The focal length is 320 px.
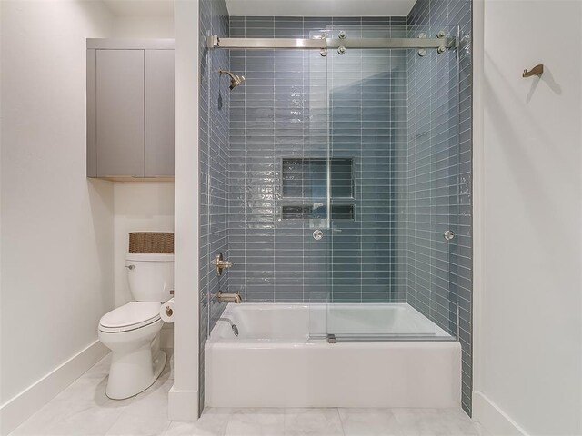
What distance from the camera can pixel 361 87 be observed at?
2012 millimetres

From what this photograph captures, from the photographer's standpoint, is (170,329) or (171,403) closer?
(171,403)

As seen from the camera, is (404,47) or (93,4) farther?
(93,4)

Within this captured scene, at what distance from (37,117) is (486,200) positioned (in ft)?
8.36

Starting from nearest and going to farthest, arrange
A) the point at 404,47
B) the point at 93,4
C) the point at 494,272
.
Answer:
the point at 494,272 → the point at 404,47 → the point at 93,4

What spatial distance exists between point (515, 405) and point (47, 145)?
2873 millimetres

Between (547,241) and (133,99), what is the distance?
2.56m

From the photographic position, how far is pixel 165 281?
2.40 meters

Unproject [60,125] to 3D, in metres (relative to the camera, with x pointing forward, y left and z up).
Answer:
(2.06, 1.47, 0.59)

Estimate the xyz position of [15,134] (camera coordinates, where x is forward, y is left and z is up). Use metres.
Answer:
(1.72, 1.46, 0.44)

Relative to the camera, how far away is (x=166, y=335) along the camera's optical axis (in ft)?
8.57

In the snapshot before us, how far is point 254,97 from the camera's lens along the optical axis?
266 cm

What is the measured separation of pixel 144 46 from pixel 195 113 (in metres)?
0.98

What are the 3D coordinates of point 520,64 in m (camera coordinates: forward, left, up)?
(1.48, -1.05, 0.70)

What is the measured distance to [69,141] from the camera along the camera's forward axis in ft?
7.06

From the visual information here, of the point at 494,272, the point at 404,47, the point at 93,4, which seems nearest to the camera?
the point at 494,272

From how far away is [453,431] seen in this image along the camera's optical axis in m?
1.63

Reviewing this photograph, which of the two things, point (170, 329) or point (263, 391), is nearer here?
point (263, 391)

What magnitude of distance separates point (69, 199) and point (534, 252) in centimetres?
264

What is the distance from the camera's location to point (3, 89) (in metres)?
1.64

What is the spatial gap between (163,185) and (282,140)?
1.04 metres

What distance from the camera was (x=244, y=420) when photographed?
5.65ft

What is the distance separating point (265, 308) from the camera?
254cm
